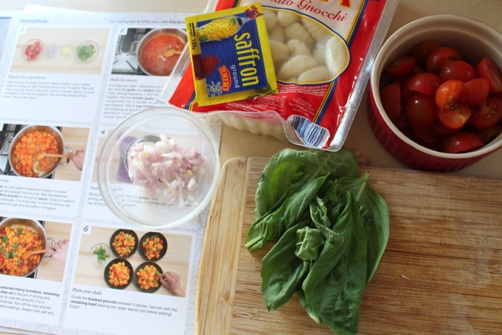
The distance separating the white gnocchi piece at column 336, row 56 and the glass bowl at column 140, row 195 is roughly 17.8 cm.
Measured from the camera, the cherry tomato at column 463, row 142 is 39.6 cm away.
The distance between the lens and the glass bowl at column 140, row 195 is 45.1 cm.
The distance between the camera and the white gnocchi piece at column 336, row 56 comes out to 42.4 cm.
The distance from the camera to the spot at column 256, row 29 is 43.0 cm.
In camera coordinates, the diced red onion at column 166, row 171 has a depth of 43.7 cm.
The depth of the spot at column 326, row 121 is 42.0 cm.
